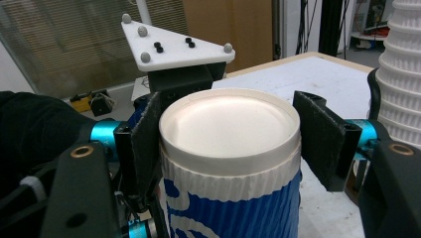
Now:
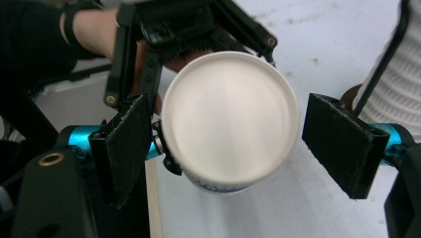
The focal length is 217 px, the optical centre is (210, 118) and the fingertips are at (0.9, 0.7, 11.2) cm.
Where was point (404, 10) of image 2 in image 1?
[373, 85]
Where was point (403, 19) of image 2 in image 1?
[374, 91]
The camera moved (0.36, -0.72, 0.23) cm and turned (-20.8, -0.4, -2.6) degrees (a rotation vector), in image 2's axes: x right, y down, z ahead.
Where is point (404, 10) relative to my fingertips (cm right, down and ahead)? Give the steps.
Match in image 1: (373, 85)
Lens distortion: small
Corrected for the turn = (373, 85) rotated by (20.8, 0.4, 2.6) degrees = (400, 4)
Shift in y = 4 − 10 = -6 px, too small to triangulate
Depth by eye ≈ 15.8 cm
Right of the camera ≈ 14.3 cm
Down from the camera ≈ -8.0 cm
Offset = (right, down, depth) − fingertips = (14.3, -8.0, 15.8) − (0.9, 0.7, 11.2) = (13.4, -8.7, 4.6) cm
Between the fingers? no
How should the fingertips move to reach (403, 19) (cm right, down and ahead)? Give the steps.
Match in image 1: (374, 91)
Lens distortion: small, but there's too little parallax to triangulate reliably
Depth by eye ≈ 15.6 cm
Right of the camera ≈ 14.0 cm
Down from the camera ≈ -7.2 cm
Offset = (right, down, depth) − fingertips = (14.0, -7.2, 15.6) − (0.9, 0.7, 11.2) = (13.1, -7.9, 4.4) cm
Between the fingers? no
